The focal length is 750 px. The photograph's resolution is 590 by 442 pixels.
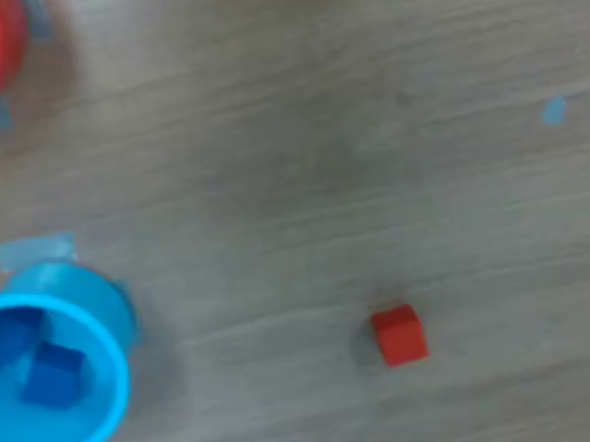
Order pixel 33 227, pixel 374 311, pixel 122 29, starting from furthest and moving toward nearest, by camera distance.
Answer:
pixel 374 311 → pixel 33 227 → pixel 122 29

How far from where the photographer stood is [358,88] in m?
0.422

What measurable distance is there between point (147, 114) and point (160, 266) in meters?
0.090

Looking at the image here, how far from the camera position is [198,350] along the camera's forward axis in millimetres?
460

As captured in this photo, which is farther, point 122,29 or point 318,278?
point 318,278

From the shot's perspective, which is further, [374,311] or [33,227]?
[374,311]

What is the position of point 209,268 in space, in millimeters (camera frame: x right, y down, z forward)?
(-51, 29, 445)

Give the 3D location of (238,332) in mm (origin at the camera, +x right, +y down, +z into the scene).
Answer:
(-35, 69, 458)

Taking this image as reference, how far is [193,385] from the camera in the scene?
0.466 m

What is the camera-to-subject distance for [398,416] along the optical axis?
483mm

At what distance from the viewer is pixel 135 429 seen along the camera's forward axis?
47.2 centimetres

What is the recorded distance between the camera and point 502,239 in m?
0.453

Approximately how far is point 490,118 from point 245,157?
0.141 m

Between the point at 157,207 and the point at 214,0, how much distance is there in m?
0.119

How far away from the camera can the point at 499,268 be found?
459 mm

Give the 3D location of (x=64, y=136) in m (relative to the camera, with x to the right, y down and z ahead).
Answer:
(-0.128, -0.047, 0.418)

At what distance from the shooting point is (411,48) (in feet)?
1.373

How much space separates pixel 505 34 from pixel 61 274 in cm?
27.8

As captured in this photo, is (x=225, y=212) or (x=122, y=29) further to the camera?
(x=225, y=212)

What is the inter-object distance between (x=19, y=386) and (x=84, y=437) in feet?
0.241

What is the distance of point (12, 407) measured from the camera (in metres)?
0.424

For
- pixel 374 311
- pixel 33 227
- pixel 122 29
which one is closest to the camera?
pixel 122 29

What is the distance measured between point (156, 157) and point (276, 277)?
10.1 cm
